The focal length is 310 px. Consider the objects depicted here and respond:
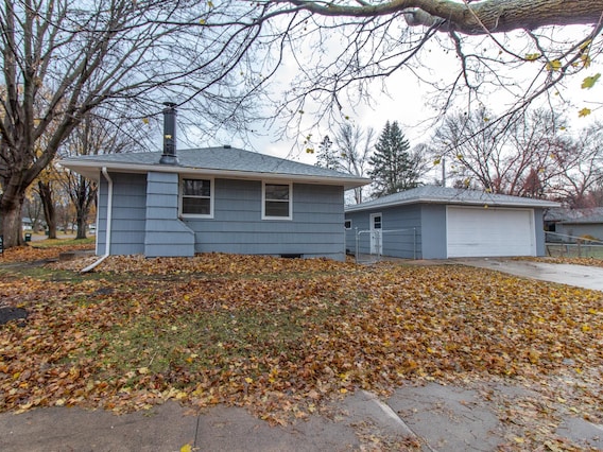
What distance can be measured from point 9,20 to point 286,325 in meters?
8.39

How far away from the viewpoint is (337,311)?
456 centimetres

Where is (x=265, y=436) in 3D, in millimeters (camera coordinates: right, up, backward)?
(-234, -1385, -2037)

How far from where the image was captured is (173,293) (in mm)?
5047

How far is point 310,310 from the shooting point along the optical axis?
452 cm

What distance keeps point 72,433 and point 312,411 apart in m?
1.61

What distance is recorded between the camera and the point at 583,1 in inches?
101

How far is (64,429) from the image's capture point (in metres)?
2.01

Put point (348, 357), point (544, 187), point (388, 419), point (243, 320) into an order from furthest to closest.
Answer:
point (544, 187) > point (243, 320) > point (348, 357) > point (388, 419)

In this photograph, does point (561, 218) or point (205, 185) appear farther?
point (561, 218)

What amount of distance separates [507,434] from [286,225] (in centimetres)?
816

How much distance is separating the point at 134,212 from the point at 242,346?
692cm

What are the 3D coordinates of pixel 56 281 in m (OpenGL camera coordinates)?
(-4.48, -1.02, -5.60)

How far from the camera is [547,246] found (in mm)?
16537

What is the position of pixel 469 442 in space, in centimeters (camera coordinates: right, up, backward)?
(111, -143, -208)

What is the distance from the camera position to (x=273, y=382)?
2.72 meters

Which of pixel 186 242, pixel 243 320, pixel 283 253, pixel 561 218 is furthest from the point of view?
pixel 561 218

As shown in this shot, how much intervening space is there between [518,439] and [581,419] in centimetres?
76

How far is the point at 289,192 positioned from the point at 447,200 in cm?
602

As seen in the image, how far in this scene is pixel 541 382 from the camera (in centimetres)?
304

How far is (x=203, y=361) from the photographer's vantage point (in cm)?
299

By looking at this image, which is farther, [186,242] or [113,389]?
[186,242]
